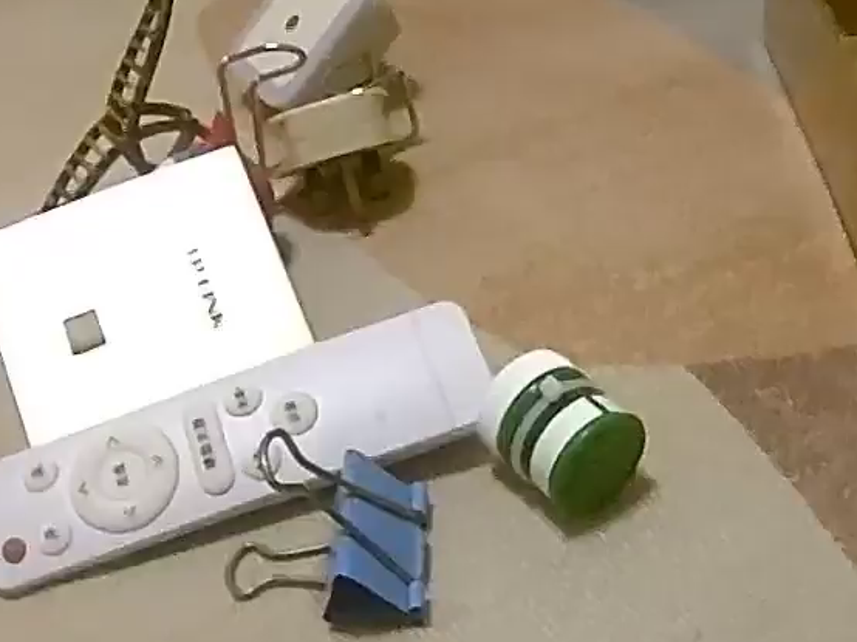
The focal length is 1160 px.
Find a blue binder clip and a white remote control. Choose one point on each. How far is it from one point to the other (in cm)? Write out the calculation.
Blue binder clip: pixel (372, 580), depth ~ 26.8 cm
White remote control: pixel (130, 483), depth ~ 29.5 cm
Difference in the image plane ~ 6.9 cm
Depth difference = 29.5 - 26.8 = 2.7 cm
Straight-line distance = sqrt(difference in the image plane**2 + depth difference**2) = sqrt(6.9**2 + 2.7**2) = 7.4 cm
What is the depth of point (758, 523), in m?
0.283
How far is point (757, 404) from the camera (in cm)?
31.1
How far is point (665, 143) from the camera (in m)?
0.412
